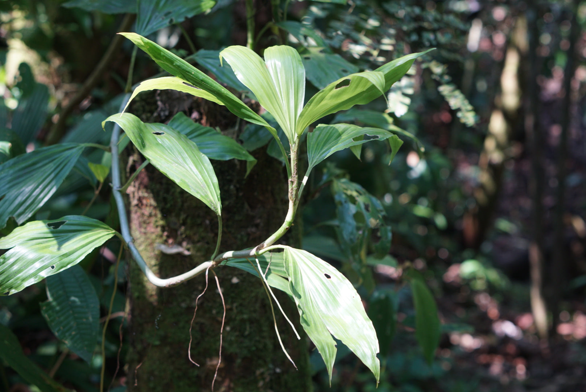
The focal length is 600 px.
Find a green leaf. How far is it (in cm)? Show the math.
Pixel: (195, 78)
Endpoints: (119, 33), (275, 131)
Size in pixels = sqrt((275 - 119)^2 + (131 - 33)^2) = 184 px
True size ≈ 20.6 cm
Depth = focal length * true size / size in pixels = 600 * 20.6 / 184 = 67.2 cm
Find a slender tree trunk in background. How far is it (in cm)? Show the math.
Pixel: (534, 178)
Endpoints: (529, 1), (544, 339)
Size in pixels = sqrt((544 - 529)^2 + (339 - 1)^2) = 338 px
True size ≈ 152.8 cm
Depth = focal length * true size / size in pixels = 600 * 152.8 / 338 = 271.2 cm
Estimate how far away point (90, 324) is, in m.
0.950
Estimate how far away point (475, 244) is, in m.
3.741
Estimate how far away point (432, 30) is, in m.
1.169
